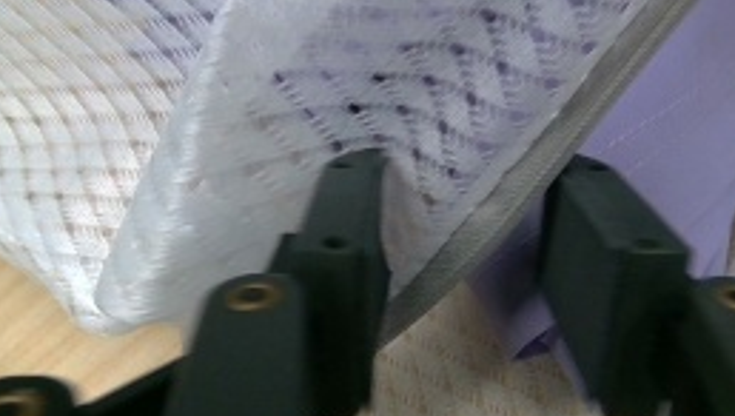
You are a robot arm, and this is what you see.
Between the point at (4,263) and the point at (343,206), the one that comes first in depth is the point at (343,206).
In this image, the depth of the point at (254,406) is roughly 56 mm.
The point at (115,343) and the point at (383,109) sit about 94 mm from each other.
The z-distance from the camera to the point at (44,300) is 163 mm.
